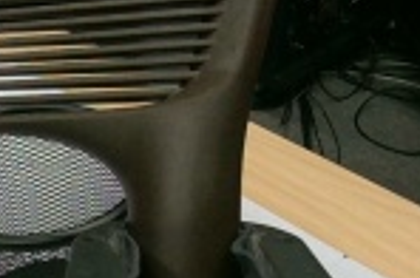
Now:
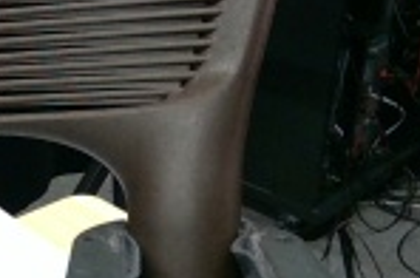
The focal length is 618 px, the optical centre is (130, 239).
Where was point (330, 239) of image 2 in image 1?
[290, 106]
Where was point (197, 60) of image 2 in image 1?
moved
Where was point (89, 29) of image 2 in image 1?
moved
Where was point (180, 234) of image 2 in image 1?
moved
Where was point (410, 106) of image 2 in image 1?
out of view
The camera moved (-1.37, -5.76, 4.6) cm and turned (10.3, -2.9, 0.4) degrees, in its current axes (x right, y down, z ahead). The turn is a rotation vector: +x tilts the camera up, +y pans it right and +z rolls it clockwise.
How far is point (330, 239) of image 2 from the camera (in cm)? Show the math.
Match in image 1: (290, 106)
Lens distortion: small
Without the rotation = (290, 106) rotated by (-10.3, 2.9, -0.4) degrees = (319, 217)
Shift in y = 217 - 239 = -22 px
Pixels from centre = 217 - 239 = -22 px
Depth = (focal length * move down - pixels from centre * move ahead) / shift = (618 * (-5.76) - (-22) * 4.6) / (-22) = (-3559.68 - (-101.2)) / (-22) = -3458.48 / (-22) = 157.2 cm
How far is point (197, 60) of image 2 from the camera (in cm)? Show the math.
Match in image 1: it moved, so can't triangulate
Depth: about 8.2 cm
